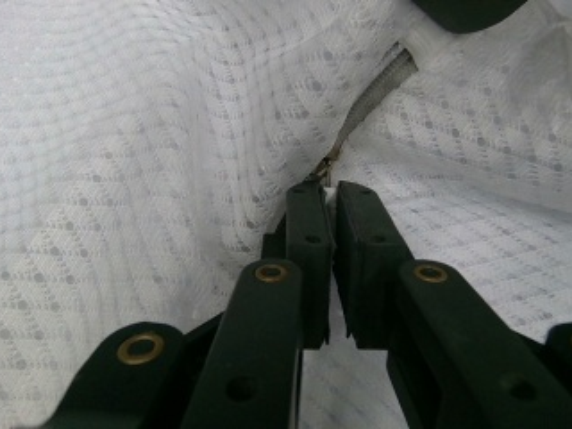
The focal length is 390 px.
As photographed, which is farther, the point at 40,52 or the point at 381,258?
the point at 40,52

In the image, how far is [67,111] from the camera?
0.433 ft

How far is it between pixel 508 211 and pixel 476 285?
2.6 centimetres

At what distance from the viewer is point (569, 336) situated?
0.174ft

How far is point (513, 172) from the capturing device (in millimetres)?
107

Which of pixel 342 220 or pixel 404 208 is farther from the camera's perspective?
pixel 404 208

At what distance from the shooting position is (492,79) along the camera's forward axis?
0.104m

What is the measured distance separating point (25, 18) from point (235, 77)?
8.5cm

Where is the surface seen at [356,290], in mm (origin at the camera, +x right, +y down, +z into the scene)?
(14, 15, 74)

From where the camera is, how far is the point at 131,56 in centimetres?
13.5

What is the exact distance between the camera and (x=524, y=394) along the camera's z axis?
0.044 m

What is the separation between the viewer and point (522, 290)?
4.41 inches

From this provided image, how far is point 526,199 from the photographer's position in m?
0.113

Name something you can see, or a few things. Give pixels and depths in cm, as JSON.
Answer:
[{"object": "zipper", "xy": [370, 102], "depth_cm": 10.4}]

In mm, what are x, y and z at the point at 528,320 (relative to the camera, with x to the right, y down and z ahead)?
(69, 31, 108)

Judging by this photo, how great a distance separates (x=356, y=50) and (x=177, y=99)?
6.3 cm

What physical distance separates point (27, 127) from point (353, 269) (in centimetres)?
12.0

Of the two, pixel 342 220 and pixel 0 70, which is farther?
pixel 0 70
